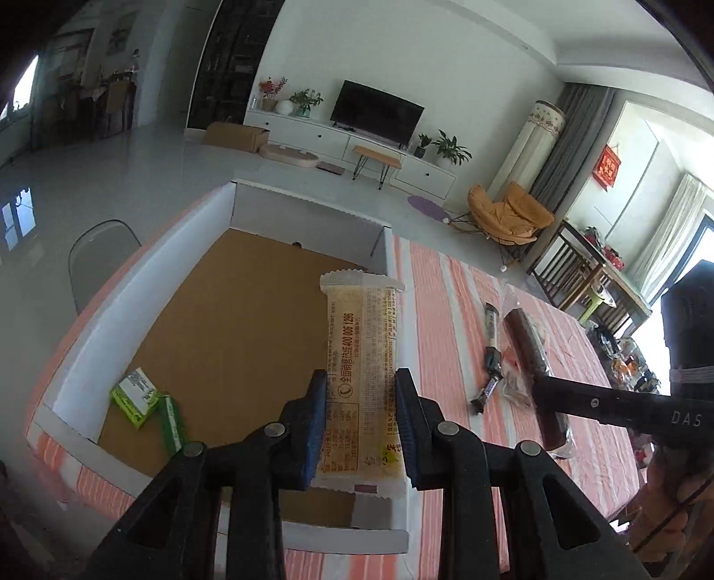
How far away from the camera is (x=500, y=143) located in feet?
7.749

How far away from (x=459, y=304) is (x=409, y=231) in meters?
1.582

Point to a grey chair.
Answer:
(101, 259)

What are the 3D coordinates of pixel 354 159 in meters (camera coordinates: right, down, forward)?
(-0.059, -1.500, 2.537)

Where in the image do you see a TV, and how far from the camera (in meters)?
[377,114], 2.330 meters

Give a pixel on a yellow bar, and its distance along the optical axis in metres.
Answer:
(363, 370), 0.127 metres

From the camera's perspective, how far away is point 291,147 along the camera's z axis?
248.1 cm

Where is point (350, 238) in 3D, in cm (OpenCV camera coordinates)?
(-1.9, -12.8, 51.2)

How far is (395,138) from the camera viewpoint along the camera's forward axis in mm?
2493

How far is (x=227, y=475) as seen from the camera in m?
0.061

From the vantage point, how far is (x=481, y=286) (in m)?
0.701

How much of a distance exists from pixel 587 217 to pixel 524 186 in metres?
0.764

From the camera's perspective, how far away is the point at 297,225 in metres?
0.494

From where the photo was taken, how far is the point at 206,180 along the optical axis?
1.707m

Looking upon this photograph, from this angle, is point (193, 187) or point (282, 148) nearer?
point (193, 187)

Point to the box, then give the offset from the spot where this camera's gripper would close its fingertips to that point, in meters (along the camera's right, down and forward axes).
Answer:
[134, 268], offset (-0.274, -0.081, 0.116)

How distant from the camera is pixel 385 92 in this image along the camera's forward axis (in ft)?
7.088

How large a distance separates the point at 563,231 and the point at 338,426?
2859 millimetres

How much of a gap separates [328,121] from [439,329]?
283.3cm

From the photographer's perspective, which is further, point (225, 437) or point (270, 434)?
point (225, 437)

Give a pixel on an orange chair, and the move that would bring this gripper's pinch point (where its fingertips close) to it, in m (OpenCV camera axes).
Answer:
[509, 214], offset (1.355, -0.868, 2.013)
